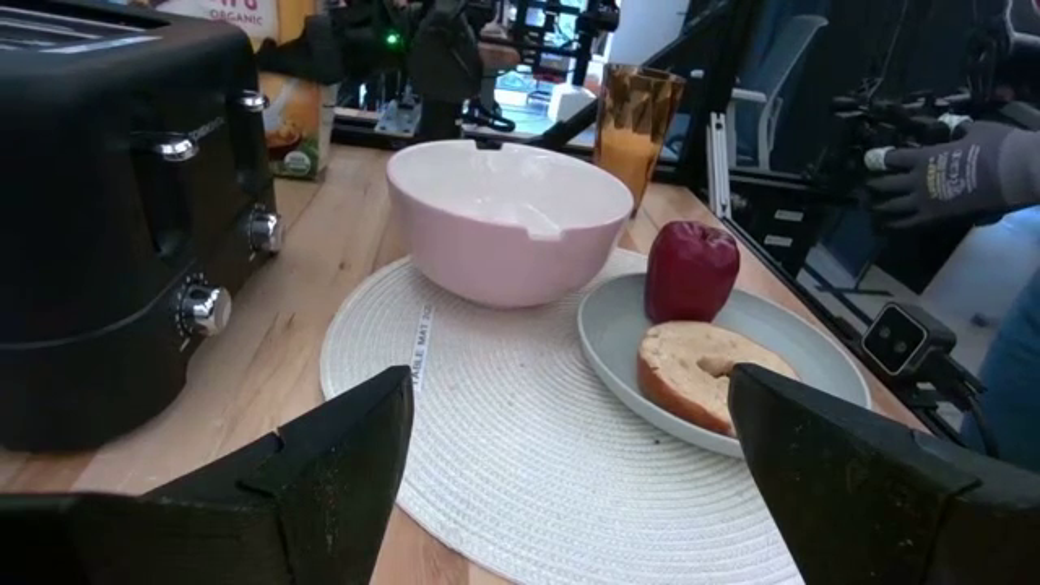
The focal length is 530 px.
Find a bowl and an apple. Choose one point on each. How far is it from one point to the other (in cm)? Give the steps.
Bowl: at (532, 249), depth ~ 33.2 cm
Apple: at (694, 254), depth ~ 36.8 cm
Difference across the image ~ 11.4 cm
Depth difference = 36.8 - 33.2 = 3.6 cm
Distance = sqrt(difference across the image**2 + depth difference**2) = sqrt(11.4**2 + 3.6**2) = 12.0 cm
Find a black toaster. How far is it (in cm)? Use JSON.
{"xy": [142, 229], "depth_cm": 23.9}
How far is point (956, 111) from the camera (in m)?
0.633
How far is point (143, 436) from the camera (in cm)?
25.9
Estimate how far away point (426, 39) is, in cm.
44.8
